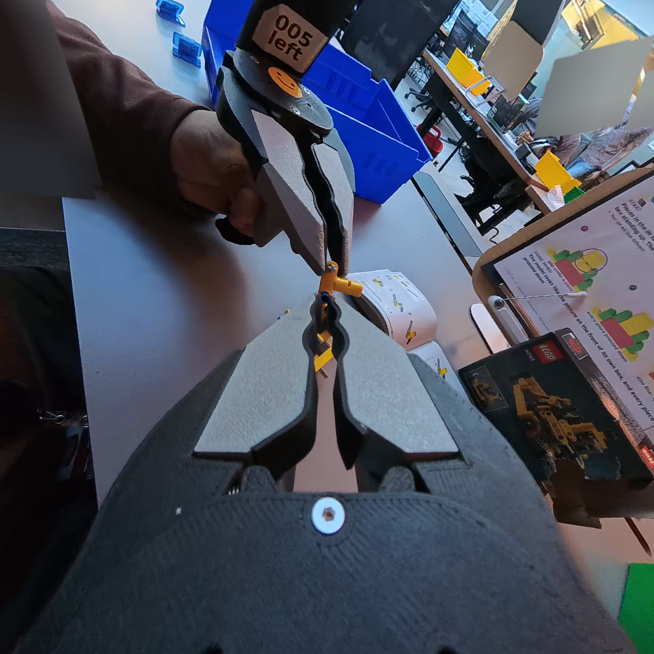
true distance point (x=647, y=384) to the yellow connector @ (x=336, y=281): 40.0cm
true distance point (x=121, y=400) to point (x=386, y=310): 25.0cm
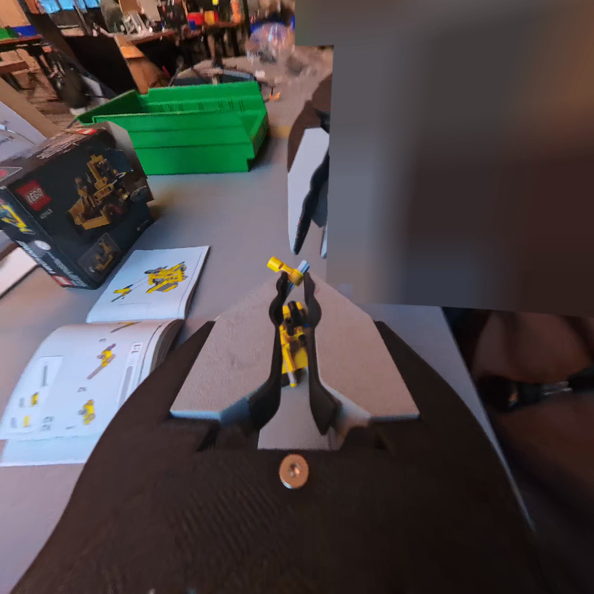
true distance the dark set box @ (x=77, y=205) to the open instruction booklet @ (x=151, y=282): 10.3cm
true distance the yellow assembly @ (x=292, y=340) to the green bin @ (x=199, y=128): 41.6cm
